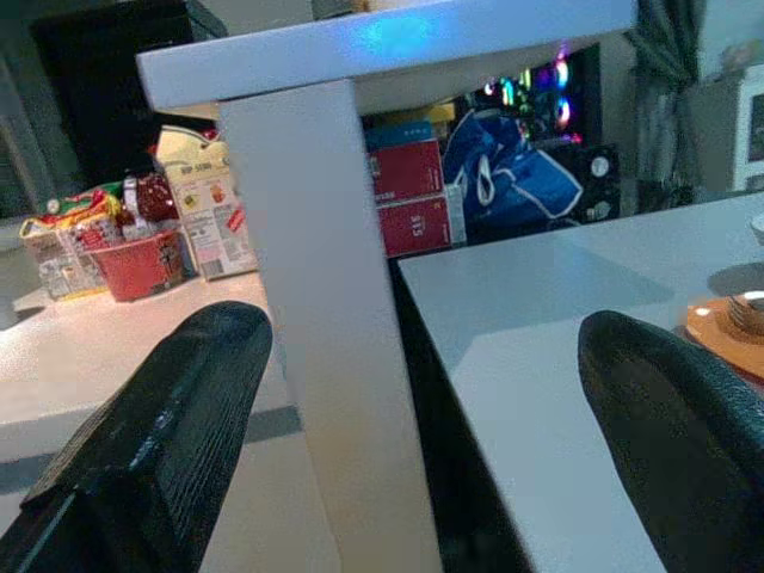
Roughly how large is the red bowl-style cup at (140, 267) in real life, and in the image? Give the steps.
Real size ≈ 7.8 cm
Endpoints: (133, 241), (148, 295)
Size in the image = √((148 - 133)² + (295 - 241)²) = 56 px
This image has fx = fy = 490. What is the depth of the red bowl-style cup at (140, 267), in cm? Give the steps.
Distance from the camera = focal length · real size / size in the image = 490 · 7.8 / 56 = 68.2 cm
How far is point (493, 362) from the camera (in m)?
0.48
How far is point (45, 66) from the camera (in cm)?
83.8
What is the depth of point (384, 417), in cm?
39.2
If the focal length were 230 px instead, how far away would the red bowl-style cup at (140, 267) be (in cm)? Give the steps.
Distance from the camera = focal length · real size / size in the image = 230 · 7.8 / 56 = 32.0 cm
